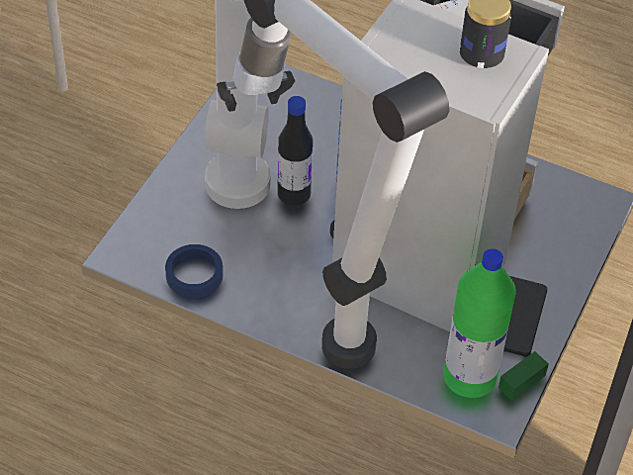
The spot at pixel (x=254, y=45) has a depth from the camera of 7.4 ft.
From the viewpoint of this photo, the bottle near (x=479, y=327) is 7.6 ft away.
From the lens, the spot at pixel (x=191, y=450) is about 11.4 ft away.
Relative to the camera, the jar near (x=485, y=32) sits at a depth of 7.1 ft.
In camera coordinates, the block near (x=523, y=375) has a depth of 8.0 ft.
